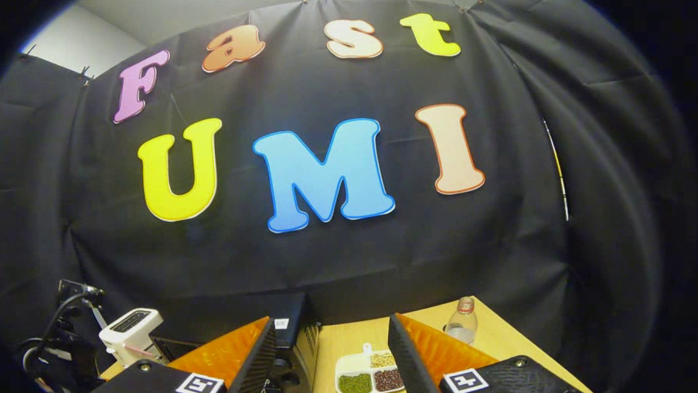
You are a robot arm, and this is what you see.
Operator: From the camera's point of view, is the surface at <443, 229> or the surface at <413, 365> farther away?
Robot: the surface at <443, 229>
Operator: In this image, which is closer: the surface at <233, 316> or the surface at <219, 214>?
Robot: It's the surface at <233, 316>.
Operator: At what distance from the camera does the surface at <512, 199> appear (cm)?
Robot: I'd estimate 67.9 centimeters.
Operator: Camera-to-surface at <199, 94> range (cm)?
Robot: Looks like 59.8 centimeters.
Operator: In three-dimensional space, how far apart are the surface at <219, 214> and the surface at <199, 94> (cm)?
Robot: They're about 42.9 centimeters apart.
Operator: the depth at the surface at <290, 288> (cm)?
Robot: The depth is 64.9 centimeters.
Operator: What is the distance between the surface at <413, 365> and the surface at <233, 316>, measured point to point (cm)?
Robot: They're about 50.8 centimeters apart.
